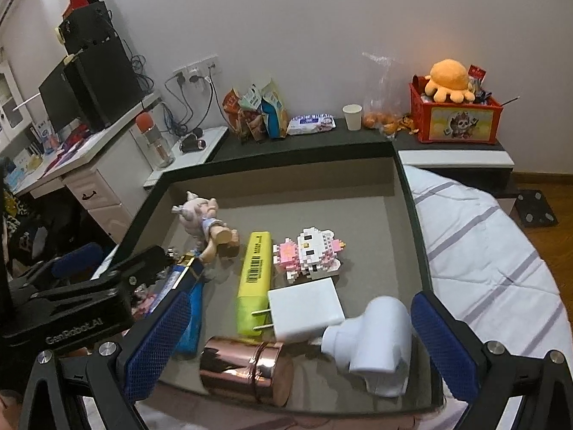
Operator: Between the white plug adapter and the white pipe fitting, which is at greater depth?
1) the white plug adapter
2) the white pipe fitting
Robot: 1)
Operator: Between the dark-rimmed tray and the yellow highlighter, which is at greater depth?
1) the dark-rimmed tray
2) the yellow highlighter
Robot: 2)
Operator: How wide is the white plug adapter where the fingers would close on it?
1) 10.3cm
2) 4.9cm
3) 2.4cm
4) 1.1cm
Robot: 2)
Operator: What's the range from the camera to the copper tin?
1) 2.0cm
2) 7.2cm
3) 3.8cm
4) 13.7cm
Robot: 4)
